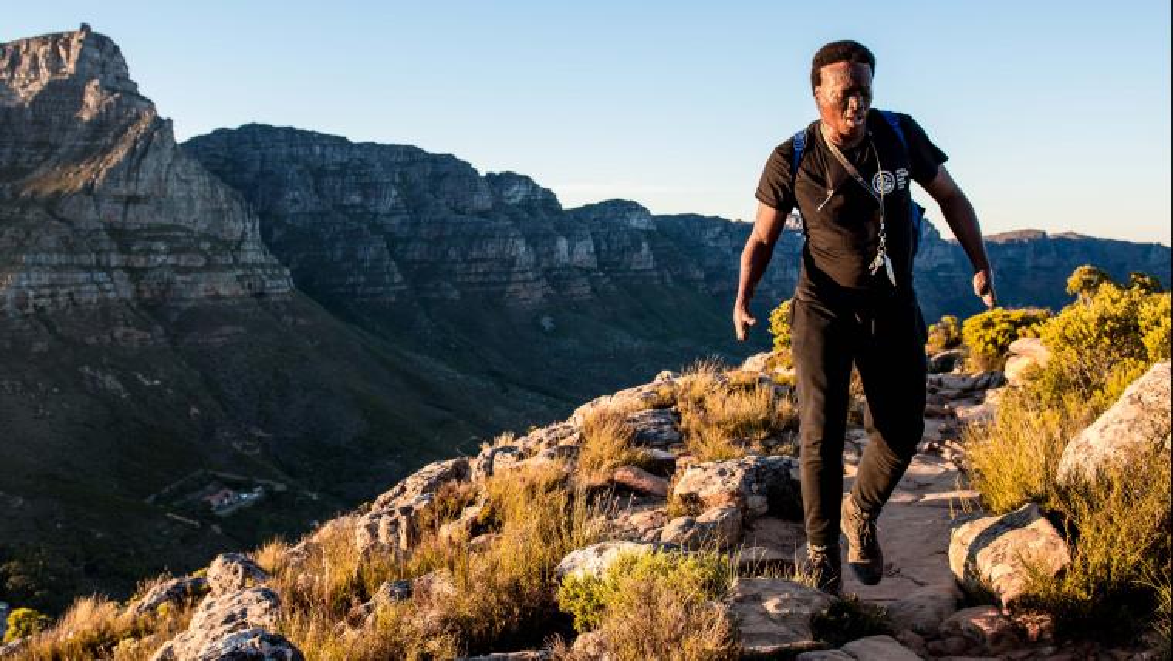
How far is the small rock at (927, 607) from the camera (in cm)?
376.8
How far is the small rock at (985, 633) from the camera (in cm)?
346.3
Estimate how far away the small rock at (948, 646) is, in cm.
343.4
